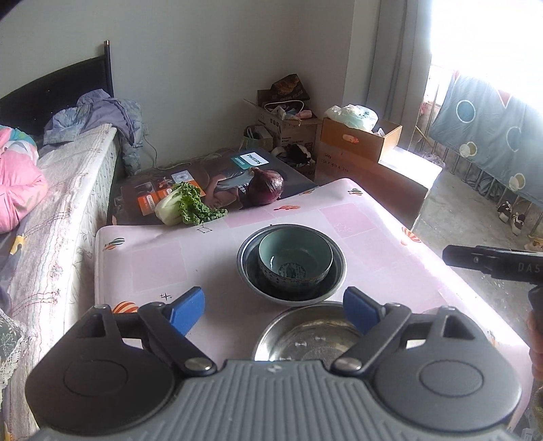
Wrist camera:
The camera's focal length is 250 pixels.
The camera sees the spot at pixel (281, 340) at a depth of 0.3 m.
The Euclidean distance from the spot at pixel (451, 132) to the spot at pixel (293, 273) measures 2.3 m.
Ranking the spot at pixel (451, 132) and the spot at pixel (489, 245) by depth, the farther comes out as the spot at pixel (451, 132).
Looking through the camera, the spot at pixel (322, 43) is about 1.2 m away.
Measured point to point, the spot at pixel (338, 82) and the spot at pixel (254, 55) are 0.6 m apart.
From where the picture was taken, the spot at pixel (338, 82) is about 1.3 m away.
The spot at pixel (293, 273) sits 0.4 m from the camera.
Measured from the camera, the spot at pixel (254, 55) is 1.4 m away.
